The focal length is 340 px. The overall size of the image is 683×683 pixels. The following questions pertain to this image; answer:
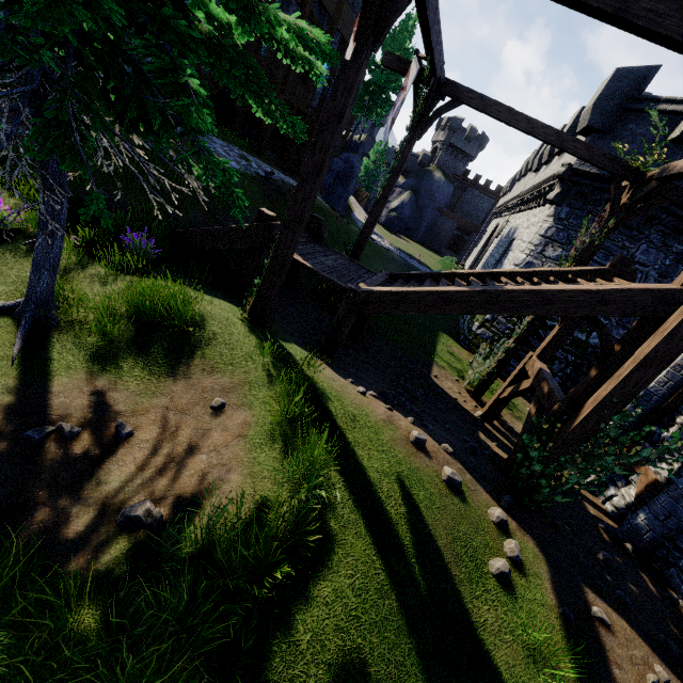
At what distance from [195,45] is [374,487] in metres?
5.25

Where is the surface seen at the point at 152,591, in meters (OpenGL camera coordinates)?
(-1.62, -2.15, -2.93)

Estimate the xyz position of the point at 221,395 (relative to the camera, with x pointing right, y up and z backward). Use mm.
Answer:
(-1794, -805, -5102)

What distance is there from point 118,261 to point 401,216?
48.8 meters

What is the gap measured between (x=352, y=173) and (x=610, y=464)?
123 feet

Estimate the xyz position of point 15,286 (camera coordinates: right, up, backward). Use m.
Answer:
(-5.37, 0.91, -5.62)

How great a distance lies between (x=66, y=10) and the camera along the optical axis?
195cm

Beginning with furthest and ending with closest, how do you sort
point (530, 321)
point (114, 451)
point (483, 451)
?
1. point (530, 321)
2. point (483, 451)
3. point (114, 451)

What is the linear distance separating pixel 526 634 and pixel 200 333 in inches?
244

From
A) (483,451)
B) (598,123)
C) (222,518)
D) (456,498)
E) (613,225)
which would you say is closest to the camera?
(222,518)

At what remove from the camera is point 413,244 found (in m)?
45.8

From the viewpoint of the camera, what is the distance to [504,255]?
760 inches

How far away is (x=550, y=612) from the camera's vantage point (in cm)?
457

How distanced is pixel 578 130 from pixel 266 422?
16.6 metres

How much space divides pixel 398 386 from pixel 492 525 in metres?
4.56

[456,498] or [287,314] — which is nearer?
[456,498]

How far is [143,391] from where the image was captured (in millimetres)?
4941

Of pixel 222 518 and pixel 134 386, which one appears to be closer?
pixel 222 518

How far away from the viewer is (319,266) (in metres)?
8.33

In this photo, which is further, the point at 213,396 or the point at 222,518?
the point at 213,396

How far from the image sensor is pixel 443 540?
455cm

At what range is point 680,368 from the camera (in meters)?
8.55

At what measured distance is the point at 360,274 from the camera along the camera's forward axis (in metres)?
9.41
